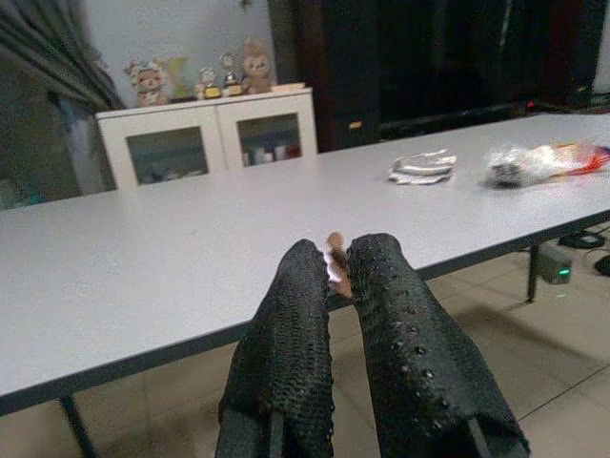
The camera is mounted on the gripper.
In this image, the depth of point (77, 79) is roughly 142 centimeters.
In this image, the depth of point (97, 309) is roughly 37 centimeters.
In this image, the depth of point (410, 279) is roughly 7 centimeters.
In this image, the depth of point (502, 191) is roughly 58 centimeters.
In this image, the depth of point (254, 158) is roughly 149 centimeters.
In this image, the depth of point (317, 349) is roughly 7 centimeters.
